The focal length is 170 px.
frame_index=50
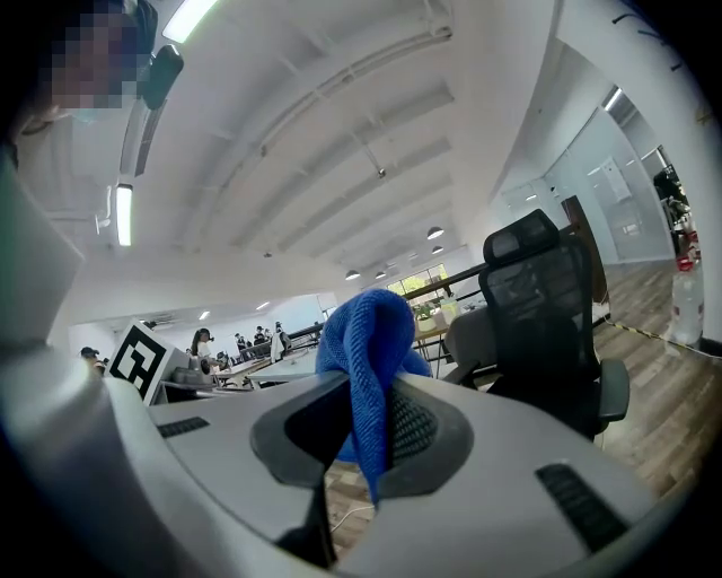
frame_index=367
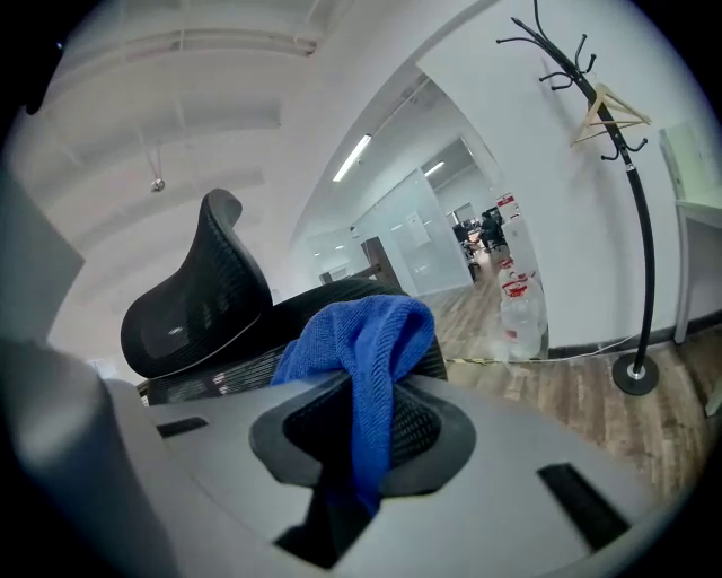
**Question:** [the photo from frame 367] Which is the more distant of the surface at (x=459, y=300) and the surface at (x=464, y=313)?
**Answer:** The more distant is the surface at (x=459, y=300).

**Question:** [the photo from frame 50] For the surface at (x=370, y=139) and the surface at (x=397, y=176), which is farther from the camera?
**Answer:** Probably the surface at (x=397, y=176).

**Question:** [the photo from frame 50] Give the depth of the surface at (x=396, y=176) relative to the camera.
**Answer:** 11.9 feet, roughly.

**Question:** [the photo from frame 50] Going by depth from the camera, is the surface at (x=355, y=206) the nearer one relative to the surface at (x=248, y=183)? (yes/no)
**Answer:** no

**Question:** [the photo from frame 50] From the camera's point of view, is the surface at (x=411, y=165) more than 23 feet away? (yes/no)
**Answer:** no

